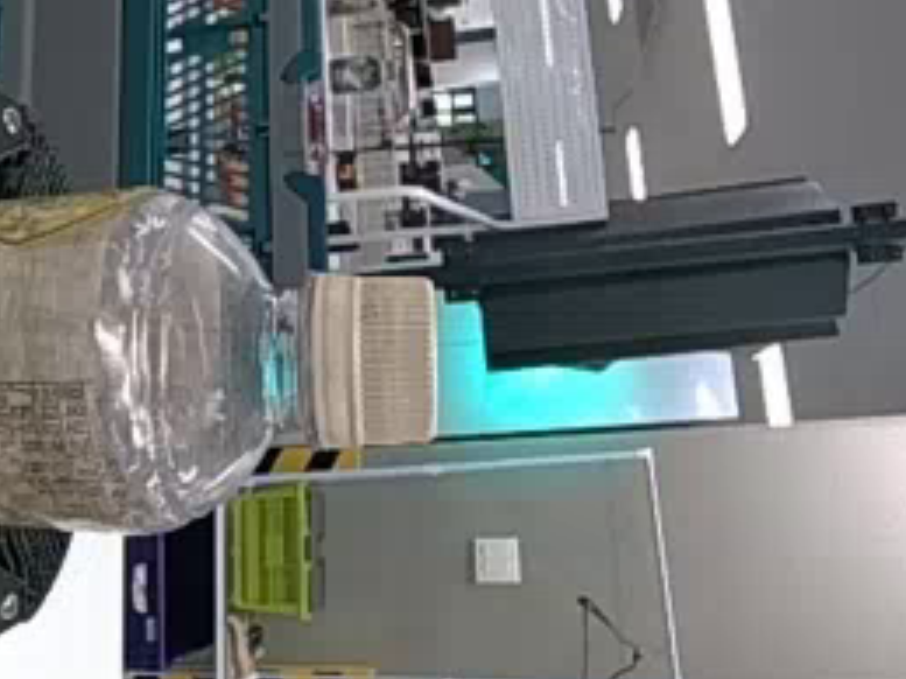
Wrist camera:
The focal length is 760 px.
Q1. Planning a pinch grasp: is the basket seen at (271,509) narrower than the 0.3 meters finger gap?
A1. Yes.

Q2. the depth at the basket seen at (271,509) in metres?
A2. Approximately 1.96 meters.

